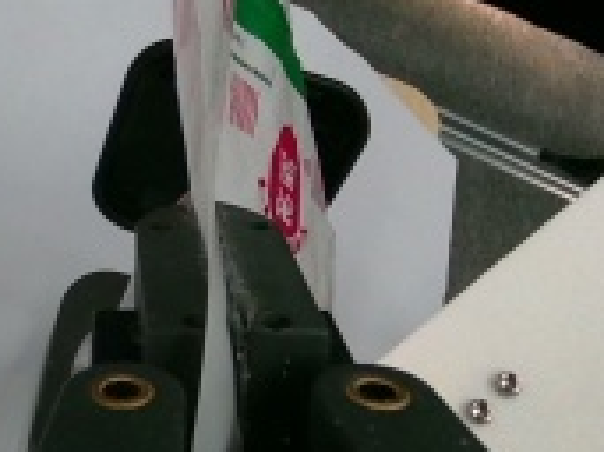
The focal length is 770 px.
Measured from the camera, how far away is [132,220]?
0.818 feet

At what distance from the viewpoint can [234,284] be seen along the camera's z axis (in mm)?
91

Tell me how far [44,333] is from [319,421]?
0.268 m

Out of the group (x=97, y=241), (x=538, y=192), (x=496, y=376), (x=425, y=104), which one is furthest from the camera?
(x=538, y=192)

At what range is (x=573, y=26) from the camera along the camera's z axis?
4.754 feet

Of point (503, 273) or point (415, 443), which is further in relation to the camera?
point (503, 273)

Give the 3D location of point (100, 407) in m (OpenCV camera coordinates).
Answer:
(-0.018, 0.016, 0.067)

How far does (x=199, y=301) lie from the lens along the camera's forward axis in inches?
3.46

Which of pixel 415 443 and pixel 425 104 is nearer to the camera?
pixel 415 443

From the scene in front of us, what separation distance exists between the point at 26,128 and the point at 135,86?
0.176 metres

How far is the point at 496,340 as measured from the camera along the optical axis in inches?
5.66

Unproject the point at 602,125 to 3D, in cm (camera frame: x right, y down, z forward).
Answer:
(55.7, -19.3, 161.3)

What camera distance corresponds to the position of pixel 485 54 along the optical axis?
1596mm

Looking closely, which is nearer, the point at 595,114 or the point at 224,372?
the point at 224,372

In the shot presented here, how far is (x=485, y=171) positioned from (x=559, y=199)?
14.2 cm

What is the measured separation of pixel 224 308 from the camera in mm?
88

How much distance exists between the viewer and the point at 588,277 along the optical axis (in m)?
0.149

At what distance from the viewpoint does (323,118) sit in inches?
8.89

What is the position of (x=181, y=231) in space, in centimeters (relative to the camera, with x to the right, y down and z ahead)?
(-1.7, 0.1, 11.0)

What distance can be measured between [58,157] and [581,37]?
128.4 centimetres

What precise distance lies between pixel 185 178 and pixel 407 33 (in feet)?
4.498

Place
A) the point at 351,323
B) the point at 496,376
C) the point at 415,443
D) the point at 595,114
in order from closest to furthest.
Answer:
1. the point at 415,443
2. the point at 496,376
3. the point at 351,323
4. the point at 595,114

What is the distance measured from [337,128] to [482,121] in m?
1.307
